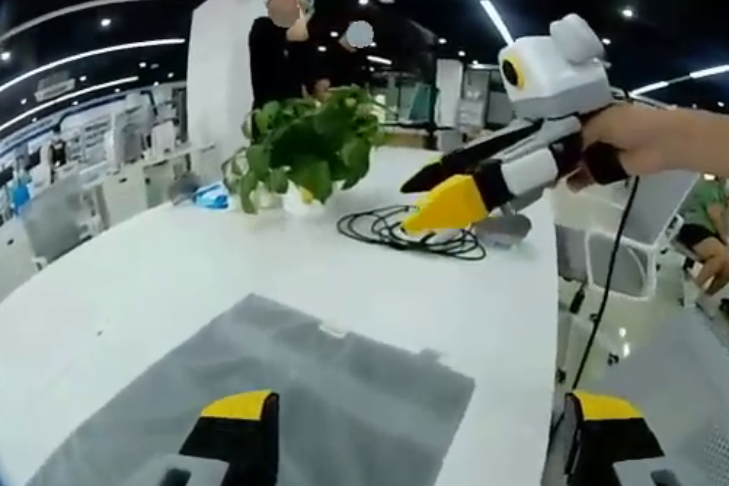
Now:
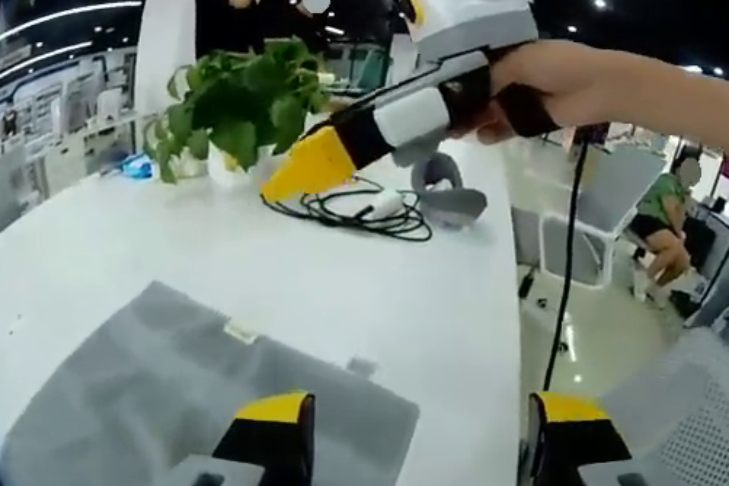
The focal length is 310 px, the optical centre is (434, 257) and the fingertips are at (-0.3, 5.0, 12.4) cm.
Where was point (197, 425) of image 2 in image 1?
[299, 396]
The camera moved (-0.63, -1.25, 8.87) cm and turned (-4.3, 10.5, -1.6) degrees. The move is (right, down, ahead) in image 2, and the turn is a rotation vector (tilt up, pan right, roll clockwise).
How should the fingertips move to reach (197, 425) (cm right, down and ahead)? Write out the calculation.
In image 1: (299, 396)
Lens distortion: too large to triangulate
Depth by eye ≈ 15.5 cm
Right of the camera ≈ -17.9 cm
Down from the camera ≈ 12.7 cm
Offset = (right, down, depth) − fingertips = (-17.9, 12.7, 15.5) − (-0.3, 5.0, 12.4) = (-17.6, 7.7, 3.1) cm
Is that point where the fingertips would close? no
